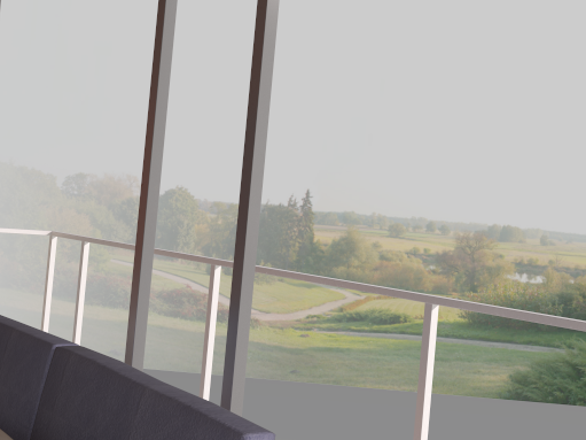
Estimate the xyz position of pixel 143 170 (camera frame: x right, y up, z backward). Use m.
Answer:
(-0.43, 0.14, -3.03)

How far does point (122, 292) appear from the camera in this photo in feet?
73.5

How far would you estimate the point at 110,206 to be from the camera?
73.5ft

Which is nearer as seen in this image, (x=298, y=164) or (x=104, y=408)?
(x=104, y=408)

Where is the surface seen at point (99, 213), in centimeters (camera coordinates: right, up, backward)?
(-413, 16, -2244)

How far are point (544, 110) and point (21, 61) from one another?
11335mm

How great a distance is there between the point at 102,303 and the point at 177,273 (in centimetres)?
171

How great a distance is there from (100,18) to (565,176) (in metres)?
10.6

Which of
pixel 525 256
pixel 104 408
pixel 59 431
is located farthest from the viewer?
pixel 525 256

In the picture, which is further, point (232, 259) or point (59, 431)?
point (232, 259)

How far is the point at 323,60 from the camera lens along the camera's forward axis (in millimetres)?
21940

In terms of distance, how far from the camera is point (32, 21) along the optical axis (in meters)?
22.6

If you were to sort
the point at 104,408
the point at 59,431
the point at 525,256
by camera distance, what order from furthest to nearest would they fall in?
1. the point at 525,256
2. the point at 59,431
3. the point at 104,408

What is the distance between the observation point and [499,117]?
2156cm

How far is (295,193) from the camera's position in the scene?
2201cm

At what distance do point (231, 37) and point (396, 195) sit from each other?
195 inches

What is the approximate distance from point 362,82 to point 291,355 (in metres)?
6.06

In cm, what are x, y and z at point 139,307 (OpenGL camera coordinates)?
(-44, -25, -300)

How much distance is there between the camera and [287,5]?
2203cm

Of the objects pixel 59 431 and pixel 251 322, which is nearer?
pixel 59 431

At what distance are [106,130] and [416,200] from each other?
22.5 feet

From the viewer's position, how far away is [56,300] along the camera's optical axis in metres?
22.5

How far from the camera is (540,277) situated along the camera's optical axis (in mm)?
21474
